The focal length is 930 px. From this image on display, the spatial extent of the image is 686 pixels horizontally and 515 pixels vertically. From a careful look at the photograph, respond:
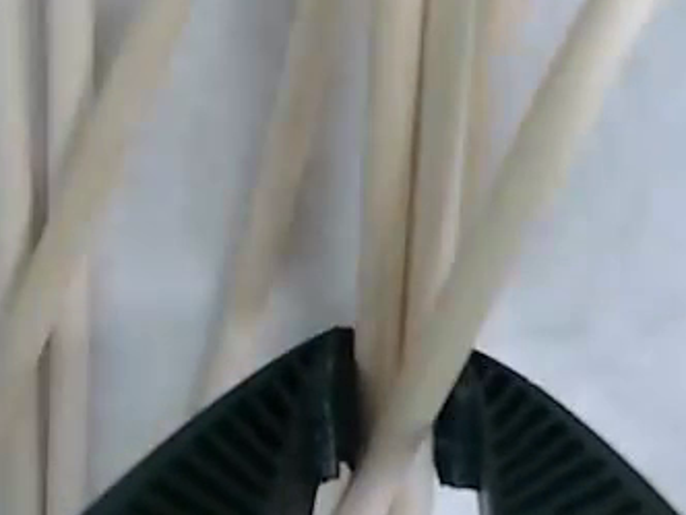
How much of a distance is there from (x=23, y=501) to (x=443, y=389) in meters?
0.07

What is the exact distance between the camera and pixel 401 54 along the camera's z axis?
0.12 m

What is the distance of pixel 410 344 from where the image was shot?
12.8cm

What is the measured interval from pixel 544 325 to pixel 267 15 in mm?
57

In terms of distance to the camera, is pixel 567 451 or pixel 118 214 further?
pixel 118 214

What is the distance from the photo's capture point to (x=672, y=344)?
0.13 meters

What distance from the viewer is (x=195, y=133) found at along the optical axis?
128 millimetres

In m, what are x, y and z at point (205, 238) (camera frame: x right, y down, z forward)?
(-0.019, -0.003, 0.133)

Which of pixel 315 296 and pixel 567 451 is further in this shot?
pixel 315 296

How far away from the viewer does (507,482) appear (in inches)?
3.96

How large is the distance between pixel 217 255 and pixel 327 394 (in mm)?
28

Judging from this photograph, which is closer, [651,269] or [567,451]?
[567,451]

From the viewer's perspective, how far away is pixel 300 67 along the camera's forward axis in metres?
0.12

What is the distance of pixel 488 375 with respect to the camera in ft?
0.39

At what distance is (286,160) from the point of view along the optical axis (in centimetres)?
12.7

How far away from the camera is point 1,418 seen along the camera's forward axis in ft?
0.47

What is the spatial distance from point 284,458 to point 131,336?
4.1cm

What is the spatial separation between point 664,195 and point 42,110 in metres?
0.08

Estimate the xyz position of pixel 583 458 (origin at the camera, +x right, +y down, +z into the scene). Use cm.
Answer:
(2.7, 2.2, 10.2)

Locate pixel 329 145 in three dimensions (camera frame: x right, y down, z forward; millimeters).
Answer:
(-2, -15, 126)
